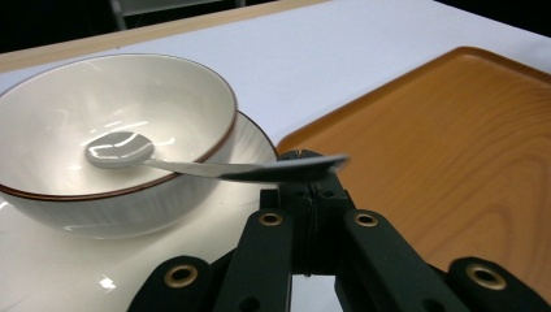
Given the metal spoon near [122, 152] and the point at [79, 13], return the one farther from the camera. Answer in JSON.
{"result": "point at [79, 13]"}
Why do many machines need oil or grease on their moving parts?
It reduces friction, so the parts move smoothly and wear out more slowly.
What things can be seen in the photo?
A bowl, spoon, plate, wooden tray, table and black gripper
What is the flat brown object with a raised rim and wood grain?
A tray
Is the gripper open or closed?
Closed, or nearly so
